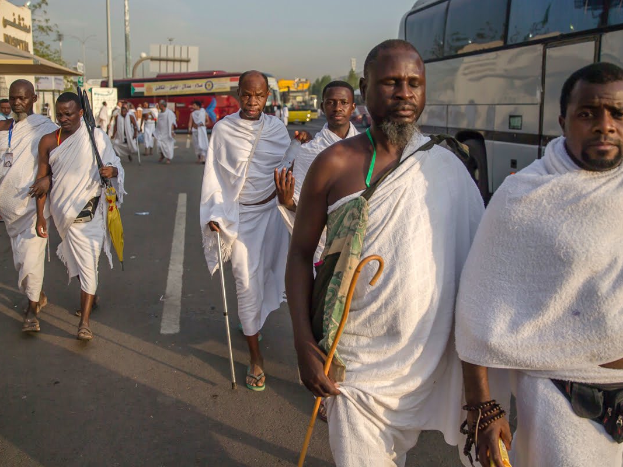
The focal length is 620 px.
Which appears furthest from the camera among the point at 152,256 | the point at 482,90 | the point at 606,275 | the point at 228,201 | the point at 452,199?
the point at 482,90

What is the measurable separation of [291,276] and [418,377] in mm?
599

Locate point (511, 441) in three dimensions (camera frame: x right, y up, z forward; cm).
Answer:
(72, -75, 222)

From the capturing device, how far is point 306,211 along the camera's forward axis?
230 centimetres

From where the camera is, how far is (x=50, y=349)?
4979 millimetres

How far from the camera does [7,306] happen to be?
236 inches

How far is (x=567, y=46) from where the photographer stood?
318 inches

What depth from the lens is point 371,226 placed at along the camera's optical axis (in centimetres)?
208

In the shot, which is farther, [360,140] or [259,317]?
[259,317]

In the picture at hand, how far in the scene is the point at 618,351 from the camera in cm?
186

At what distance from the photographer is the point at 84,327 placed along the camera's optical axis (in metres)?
5.16

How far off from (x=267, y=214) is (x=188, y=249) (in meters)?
3.67

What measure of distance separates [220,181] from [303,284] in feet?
7.86

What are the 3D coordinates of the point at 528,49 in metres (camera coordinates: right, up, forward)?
(3.15, 2.68, 8.94)

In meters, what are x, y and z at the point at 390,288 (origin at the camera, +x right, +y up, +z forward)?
(0.26, -0.18, 2.05)

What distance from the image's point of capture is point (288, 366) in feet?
15.2

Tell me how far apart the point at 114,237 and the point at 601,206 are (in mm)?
4528

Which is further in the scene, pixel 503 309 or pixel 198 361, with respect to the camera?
pixel 198 361

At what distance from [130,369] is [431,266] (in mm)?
3180

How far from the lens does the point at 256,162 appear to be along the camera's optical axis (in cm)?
456

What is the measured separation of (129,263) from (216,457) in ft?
14.4

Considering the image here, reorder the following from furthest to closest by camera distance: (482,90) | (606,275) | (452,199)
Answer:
(482,90), (452,199), (606,275)

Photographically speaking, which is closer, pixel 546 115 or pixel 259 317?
pixel 259 317
